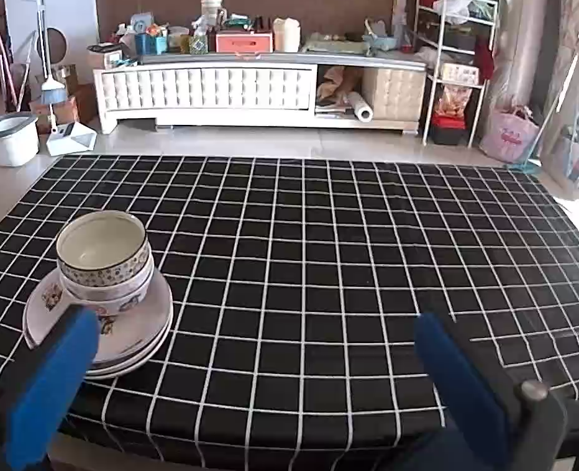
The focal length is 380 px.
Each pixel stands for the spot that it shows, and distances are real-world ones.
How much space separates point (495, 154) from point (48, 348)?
7.073ft

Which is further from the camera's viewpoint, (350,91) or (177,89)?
(350,91)

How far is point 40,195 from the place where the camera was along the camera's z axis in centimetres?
63.1

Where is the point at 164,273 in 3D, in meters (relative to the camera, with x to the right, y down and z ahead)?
(-0.172, 0.054, 0.506)

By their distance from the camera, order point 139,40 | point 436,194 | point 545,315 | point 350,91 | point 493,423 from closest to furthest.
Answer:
point 493,423
point 545,315
point 436,194
point 139,40
point 350,91

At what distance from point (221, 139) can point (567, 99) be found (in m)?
1.969

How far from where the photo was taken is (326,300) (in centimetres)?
48.9

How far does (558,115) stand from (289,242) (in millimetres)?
2026

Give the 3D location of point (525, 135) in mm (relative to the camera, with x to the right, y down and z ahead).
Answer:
(1262, -488, 1676)

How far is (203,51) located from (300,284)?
152.9 cm

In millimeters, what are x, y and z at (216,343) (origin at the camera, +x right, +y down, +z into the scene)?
(-82, 127, 424)

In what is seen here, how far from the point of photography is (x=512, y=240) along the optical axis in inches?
23.61

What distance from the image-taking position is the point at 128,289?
36.3 centimetres

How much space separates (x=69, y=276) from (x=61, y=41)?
2220 mm

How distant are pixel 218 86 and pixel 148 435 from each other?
1.708 m

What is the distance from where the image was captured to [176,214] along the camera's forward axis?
0.614 meters

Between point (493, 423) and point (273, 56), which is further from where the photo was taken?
point (273, 56)

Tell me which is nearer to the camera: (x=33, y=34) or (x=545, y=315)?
(x=545, y=315)

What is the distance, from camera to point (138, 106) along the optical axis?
5.856 feet

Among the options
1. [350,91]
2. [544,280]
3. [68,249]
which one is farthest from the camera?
[350,91]

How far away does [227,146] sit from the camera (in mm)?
1777

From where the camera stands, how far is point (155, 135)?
72.46 inches

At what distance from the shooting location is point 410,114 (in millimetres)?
1900
